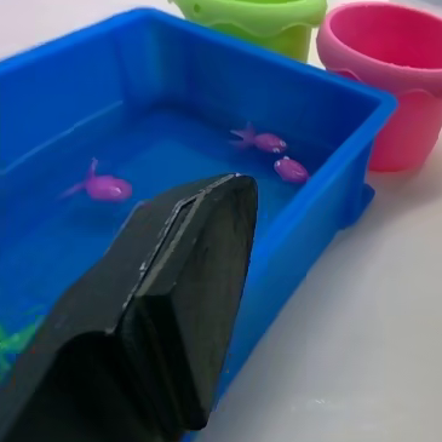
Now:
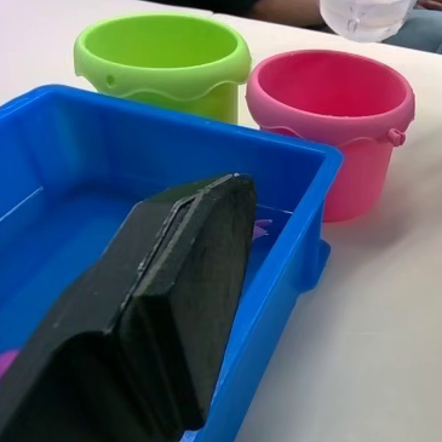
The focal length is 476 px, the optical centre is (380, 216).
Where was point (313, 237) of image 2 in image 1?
[357, 179]
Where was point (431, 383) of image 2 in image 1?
out of view
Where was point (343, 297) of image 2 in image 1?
[378, 239]
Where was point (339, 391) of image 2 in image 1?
[359, 319]
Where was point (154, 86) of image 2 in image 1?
[234, 18]
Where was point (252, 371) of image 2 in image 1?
[283, 282]
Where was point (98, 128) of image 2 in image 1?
[180, 52]
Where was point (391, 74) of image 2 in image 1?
out of view
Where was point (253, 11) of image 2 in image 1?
out of view
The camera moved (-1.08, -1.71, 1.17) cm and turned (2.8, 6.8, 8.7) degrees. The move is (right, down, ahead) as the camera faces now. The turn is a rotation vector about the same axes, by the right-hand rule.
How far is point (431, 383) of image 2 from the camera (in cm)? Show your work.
In image 1: out of view, so can't triangulate
Depth ≈ 24.5 cm
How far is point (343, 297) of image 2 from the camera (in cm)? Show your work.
In image 1: (378, 239)
Lens distortion: small
Without the rotation = (378, 239) rotated by (-2.8, -6.8, -8.7) degrees = (327, 267)
Shift in y = 267 - 297 = -30 px
Pixels from centre = 267 - 216 = 51 px
Depth = (focal length · move down - pixels from centre · move ahead) / shift = (476 · (-1.71) - 51 · 1.17) / (-30) = (-813.96 - 59.67) / (-30) = -873.63 / (-30) = 29.1 cm
